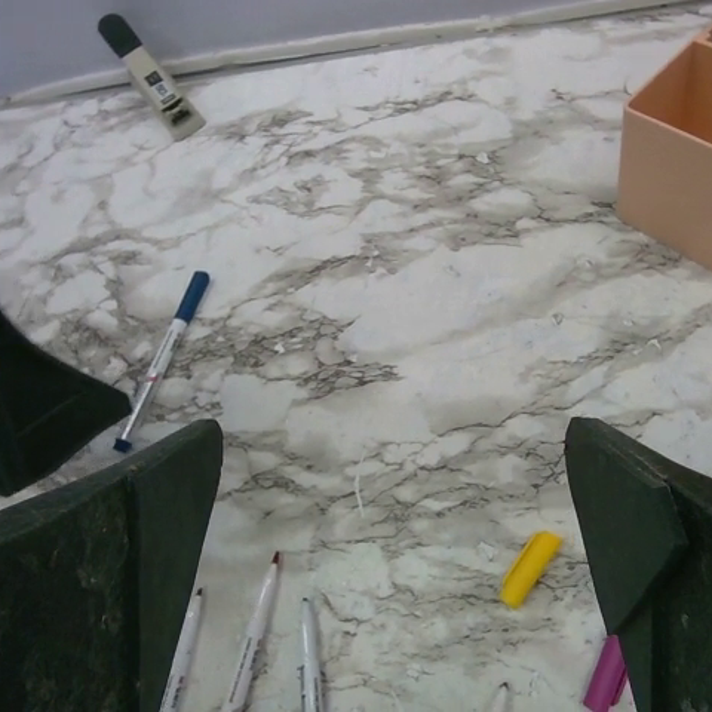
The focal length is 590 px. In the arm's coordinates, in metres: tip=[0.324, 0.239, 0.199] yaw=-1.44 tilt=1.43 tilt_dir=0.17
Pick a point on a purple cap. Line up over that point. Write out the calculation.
Purple cap: pixel (602, 689)
Going straight down, the gripper lands at: (495, 569)
Offset right in the image ≈ 0.044 m
Offset up in the image ≈ -0.056 m
Image right, in the arm's axes = (cos(yaw), sin(yaw)) = (cos(-1.44), sin(-1.44)) = (0.130, -0.991)
Image up, in the arm's axes = (-sin(yaw), cos(yaw)) = (0.991, 0.130)
Move = offset right × image right + offset up × image up = 0.044 × (0.130, -0.991) + (-0.056) × (0.991, 0.130) = (-0.050, -0.051) m
New position = tip + move = (0.324, 0.239) + (-0.050, -0.051) = (0.274, 0.188) m
Distance to move = √((-0.050)² + (-0.051)²) = 0.071 m
Lined up to begin with (within 0.02 m)? 0.071 ≥ 0.02, so no
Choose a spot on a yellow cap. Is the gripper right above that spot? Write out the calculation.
Yellow cap: pixel (543, 545)
Going straight down, the gripper lands at: (495, 569)
Offset right in the image ≈ 0.026 m
Offset up in the image ≈ 0.008 m
Image right, in the arm's axes = (cos(yaw), sin(yaw)) = (cos(-1.44), sin(-1.44)) = (0.130, -0.991)
Image up, in the arm's axes = (-sin(yaw), cos(yaw)) = (0.991, 0.130)
Move = offset right × image right + offset up × image up = 0.026 × (0.130, -0.991) + 0.008 × (0.991, 0.130) = (0.011, -0.025) m
New position = tip + move = (0.324, 0.239) + (0.011, -0.025) = (0.335, 0.214) m
Distance to move = √(0.011² + (-0.025)²) = 0.027 m
Lined up (within 0.02 m)? 0.027 ≥ 0.02, so no
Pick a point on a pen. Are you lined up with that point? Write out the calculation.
Pen: pixel (257, 626)
Going straight down, the gripper lands at: (495, 569)
Offset right in the image ≈ -0.127 m
Offset up in the image ≈ -0.024 m
Image right, in the arm's axes = (cos(yaw), sin(yaw)) = (cos(-1.44), sin(-1.44)) = (0.130, -0.991)
Image up, in the arm's axes = (-sin(yaw), cos(yaw)) = (0.991, 0.130)
Move = offset right × image right + offset up × image up = -0.127 × (0.130, -0.991) + (-0.024) × (0.991, 0.130) = (-0.040, 0.123) m
New position = tip + move = (0.324, 0.239) + (-0.040, 0.123) = (0.284, 0.362) m
Distance to move = √((-0.040)² + 0.123²) = 0.129 m
Lined up (within 0.02 m)? 0.129 ≥ 0.02, so no
